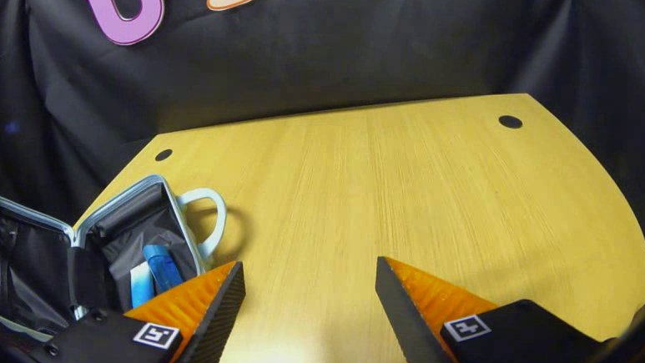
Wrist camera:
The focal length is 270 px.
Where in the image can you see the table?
(440, 196)
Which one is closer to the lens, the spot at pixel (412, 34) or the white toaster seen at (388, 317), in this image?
no white toaster in this image
